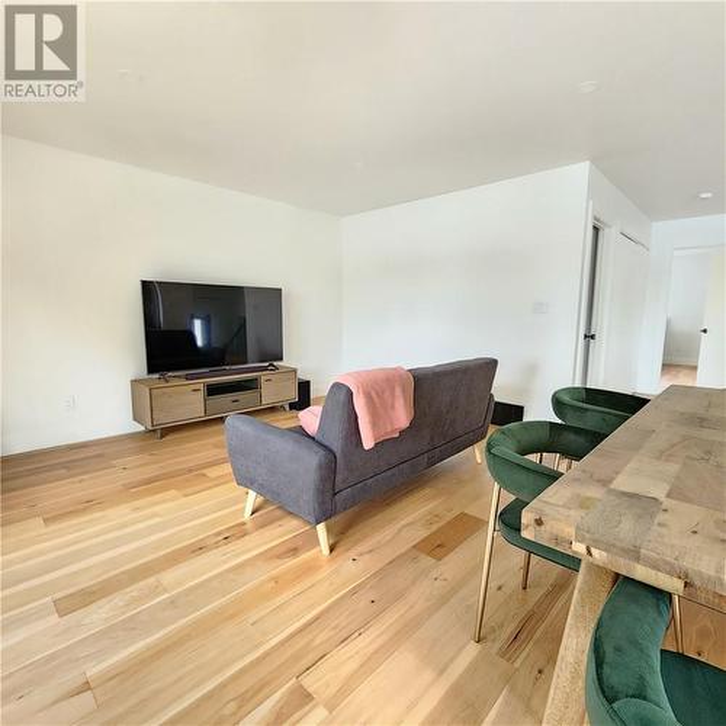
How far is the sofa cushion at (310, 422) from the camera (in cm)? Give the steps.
Opposite edges: (313, 405), (313, 436)
Physical size ≈ 15.9 cm
Size in the image = 436 - 405 = 31 px
Focal length ≈ 390 px
Depth = focal length × physical size / size in the image = 390 × 15.9 / 31 = 200.0 cm
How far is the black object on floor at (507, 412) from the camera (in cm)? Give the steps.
Opposite edges: (492, 413), (524, 413)
Physical size ≈ 31.8 cm
Size in the image = 524 - 492 = 32 px
Depth = focal length × physical size / size in the image = 390 × 31.8 / 32 = 387.6 cm
